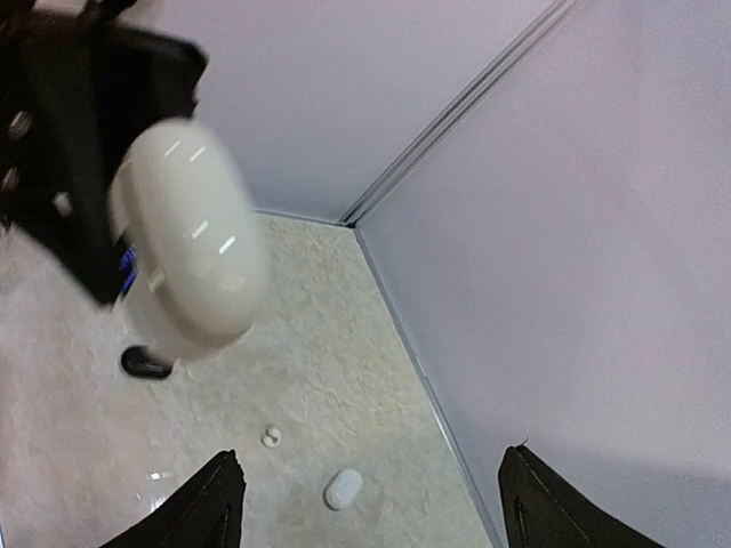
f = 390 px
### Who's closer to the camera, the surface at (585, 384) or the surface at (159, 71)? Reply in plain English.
That's the surface at (159, 71).

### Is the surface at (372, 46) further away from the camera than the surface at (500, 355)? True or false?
false

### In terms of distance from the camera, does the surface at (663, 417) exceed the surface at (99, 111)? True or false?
true

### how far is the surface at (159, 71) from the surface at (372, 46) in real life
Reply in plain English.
About 55.8 cm apart.

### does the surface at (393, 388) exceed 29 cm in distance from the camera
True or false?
true

